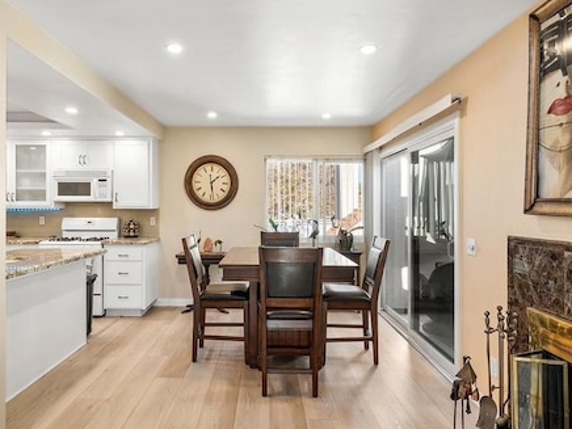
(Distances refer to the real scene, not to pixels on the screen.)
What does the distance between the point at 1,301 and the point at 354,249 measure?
13.9ft

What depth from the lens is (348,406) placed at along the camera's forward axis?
2.88 metres

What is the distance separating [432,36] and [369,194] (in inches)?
125

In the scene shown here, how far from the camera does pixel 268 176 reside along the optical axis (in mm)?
5805

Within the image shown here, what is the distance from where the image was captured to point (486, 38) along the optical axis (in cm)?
273

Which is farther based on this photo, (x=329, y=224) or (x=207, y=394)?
(x=329, y=224)

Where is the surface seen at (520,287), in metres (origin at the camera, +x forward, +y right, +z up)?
(2.27, 1.17, -0.37)

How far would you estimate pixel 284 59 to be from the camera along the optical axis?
309cm

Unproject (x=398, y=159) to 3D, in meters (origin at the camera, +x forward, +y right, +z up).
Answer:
(4.87, 1.22, 0.61)

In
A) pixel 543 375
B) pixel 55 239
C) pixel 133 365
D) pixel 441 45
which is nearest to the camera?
pixel 543 375

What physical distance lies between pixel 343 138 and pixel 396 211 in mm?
1382

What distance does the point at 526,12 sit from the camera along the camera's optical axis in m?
2.36

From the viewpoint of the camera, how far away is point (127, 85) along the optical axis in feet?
12.3

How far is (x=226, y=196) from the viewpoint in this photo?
5.69m

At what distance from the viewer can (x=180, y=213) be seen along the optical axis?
567 cm

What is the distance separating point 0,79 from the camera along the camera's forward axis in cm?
212

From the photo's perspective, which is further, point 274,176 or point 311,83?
point 274,176

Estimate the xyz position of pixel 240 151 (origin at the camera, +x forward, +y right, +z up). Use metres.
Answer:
(5.71, -0.61, 0.83)

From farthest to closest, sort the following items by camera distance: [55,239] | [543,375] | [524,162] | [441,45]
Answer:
[55,239] > [441,45] > [524,162] > [543,375]

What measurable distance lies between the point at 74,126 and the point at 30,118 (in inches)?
32.4

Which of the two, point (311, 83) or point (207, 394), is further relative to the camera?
point (311, 83)

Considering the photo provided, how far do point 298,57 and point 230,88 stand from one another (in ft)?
3.23

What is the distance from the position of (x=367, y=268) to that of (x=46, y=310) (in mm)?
2723
